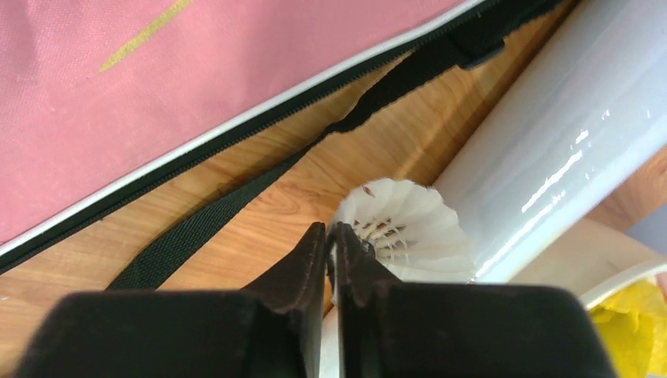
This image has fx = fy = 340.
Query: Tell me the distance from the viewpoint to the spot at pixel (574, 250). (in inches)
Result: That's 9.0 in.
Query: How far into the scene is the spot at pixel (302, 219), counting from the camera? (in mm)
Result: Around 189 mm.
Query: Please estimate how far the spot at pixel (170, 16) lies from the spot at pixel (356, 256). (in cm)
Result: The distance is about 8.8 cm.
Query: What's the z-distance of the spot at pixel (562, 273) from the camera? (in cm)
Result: Approximately 22.2 cm.
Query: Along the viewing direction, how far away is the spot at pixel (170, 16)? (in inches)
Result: Approximately 3.8 in.
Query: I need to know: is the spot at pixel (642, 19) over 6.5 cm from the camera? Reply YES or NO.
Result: YES
